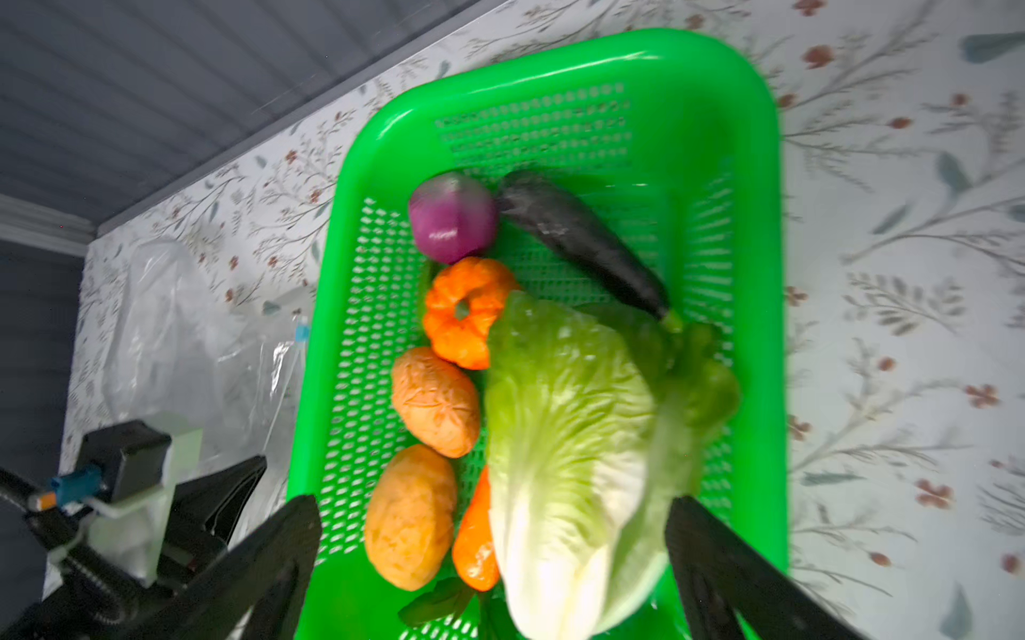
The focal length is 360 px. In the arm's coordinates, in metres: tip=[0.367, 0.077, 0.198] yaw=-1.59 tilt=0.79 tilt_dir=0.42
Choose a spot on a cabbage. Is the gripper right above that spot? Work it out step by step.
Cabbage: at (567, 398)
Spot straight below the gripper: (564, 463)
Error right in the picture: about 0.004 m
Error up in the picture: about 0.029 m
Picture right, in the arm's axes = (cos(yaw), sin(yaw)) = (cos(-1.59), sin(-1.59)) = (-0.019, -1.000)
Picture up, in the arm's axes = (-sin(yaw), cos(yaw)) = (1.000, -0.019)
Move = error right * picture right + error up * picture up = 0.004 * (-0.019, -1.000) + 0.029 * (1.000, -0.019) = (0.029, -0.005) m
Target = tip + move = (0.367, 0.077) + (0.029, -0.005) = (0.396, 0.072) m
Length of the move = sqrt(0.029^2 + (-0.005)^2) = 0.029 m
Lined up (within 0.02 m)? 0.029 >= 0.02, so no
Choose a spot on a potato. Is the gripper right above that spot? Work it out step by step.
Potato: at (411, 529)
Spot straight below the gripper: (564, 463)
Error right in the picture: about -0.114 m
Error up in the picture: about -0.050 m
Picture right, in the arm's axes = (cos(yaw), sin(yaw)) = (cos(-1.59), sin(-1.59)) = (-0.019, -1.000)
Picture up, in the arm's axes = (-sin(yaw), cos(yaw)) = (1.000, -0.019)
Move = error right * picture right + error up * picture up = -0.114 * (-0.019, -1.000) + (-0.050) * (1.000, -0.019) = (-0.048, 0.115) m
Target = tip + move = (0.367, 0.077) + (-0.048, 0.115) = (0.319, 0.192) m
Length of the move = sqrt((-0.048)^2 + 0.115^2) = 0.125 m
Lined up (within 0.02 m)? 0.125 >= 0.02, so no
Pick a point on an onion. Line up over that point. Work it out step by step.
Onion: at (454, 214)
Spot straight below the gripper: (564, 463)
Error right in the picture: about -0.078 m
Error up in the picture: about 0.153 m
Picture right, in the arm's axes = (cos(yaw), sin(yaw)) = (cos(-1.59), sin(-1.59)) = (-0.019, -1.000)
Picture up, in the arm's axes = (-sin(yaw), cos(yaw)) = (1.000, -0.019)
Move = error right * picture right + error up * picture up = -0.078 * (-0.019, -1.000) + 0.153 * (1.000, -0.019) = (0.154, 0.075) m
Target = tip + move = (0.367, 0.077) + (0.154, 0.075) = (0.521, 0.152) m
Length of the move = sqrt(0.154^2 + 0.075^2) = 0.171 m
Already lined up (within 0.02 m)? 0.171 >= 0.02, so no
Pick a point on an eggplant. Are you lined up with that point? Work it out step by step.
Eggplant: at (538, 205)
Spot straight below the gripper: (564, 463)
Error right in the picture: about -0.019 m
Error up in the picture: about 0.156 m
Picture right, in the arm's axes = (cos(yaw), sin(yaw)) = (cos(-1.59), sin(-1.59)) = (-0.019, -1.000)
Picture up, in the arm's axes = (-sin(yaw), cos(yaw)) = (1.000, -0.019)
Move = error right * picture right + error up * picture up = -0.019 * (-0.019, -1.000) + 0.156 * (1.000, -0.019) = (0.156, 0.016) m
Target = tip + move = (0.367, 0.077) + (0.156, 0.016) = (0.523, 0.093) m
Length of the move = sqrt(0.156^2 + 0.016^2) = 0.157 m
Lined up (within 0.02 m)? 0.157 >= 0.02, so no
